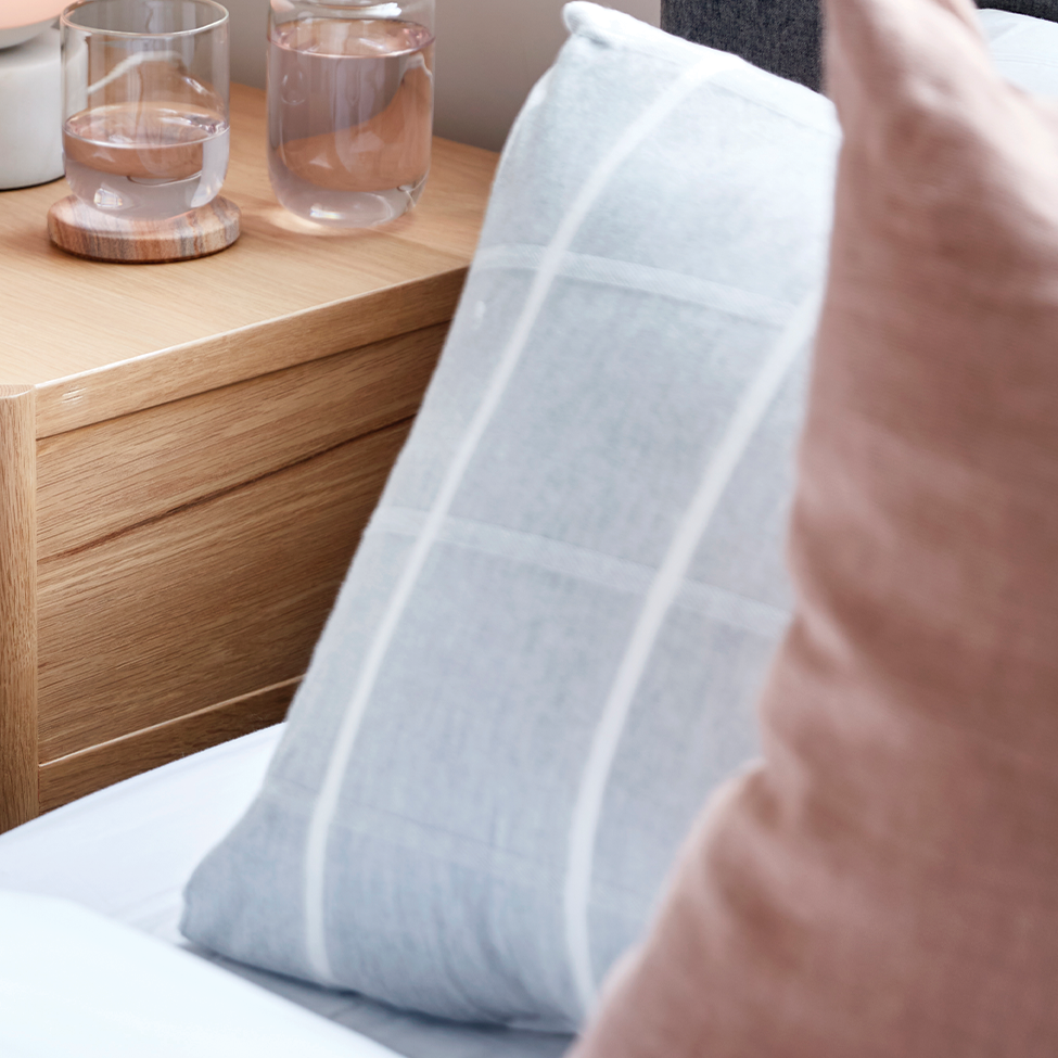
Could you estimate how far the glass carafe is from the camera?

6.1 feet

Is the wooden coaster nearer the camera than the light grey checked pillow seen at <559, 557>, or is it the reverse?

the light grey checked pillow

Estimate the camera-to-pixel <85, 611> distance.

5.7 feet

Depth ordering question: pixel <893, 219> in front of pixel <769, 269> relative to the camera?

yes

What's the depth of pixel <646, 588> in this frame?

4.5 feet

